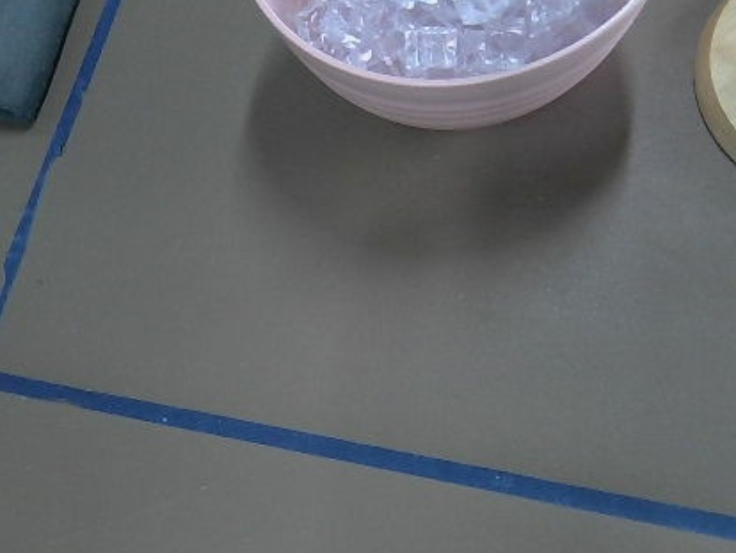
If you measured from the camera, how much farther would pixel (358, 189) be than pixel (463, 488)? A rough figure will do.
7 cm
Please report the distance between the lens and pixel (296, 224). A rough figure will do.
44 cm
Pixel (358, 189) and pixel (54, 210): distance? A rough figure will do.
17 cm
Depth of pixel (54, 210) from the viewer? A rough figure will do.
46 cm
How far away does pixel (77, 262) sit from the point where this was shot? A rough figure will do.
45 cm
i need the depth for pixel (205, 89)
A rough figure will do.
48 cm
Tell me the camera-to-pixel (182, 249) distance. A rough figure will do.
44 cm
